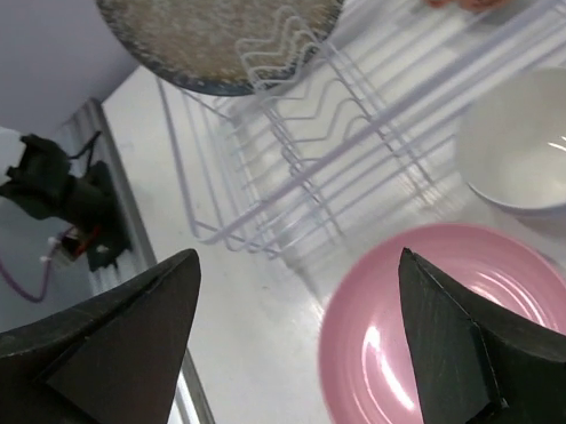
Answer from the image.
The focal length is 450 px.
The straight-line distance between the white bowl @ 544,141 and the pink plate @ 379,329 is 20.4 centimeters.
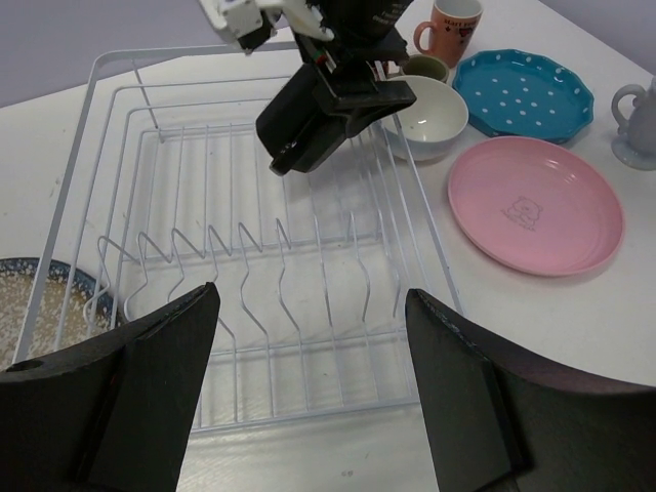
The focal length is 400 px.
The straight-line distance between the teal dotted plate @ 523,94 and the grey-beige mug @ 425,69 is 15.2 centimeters.
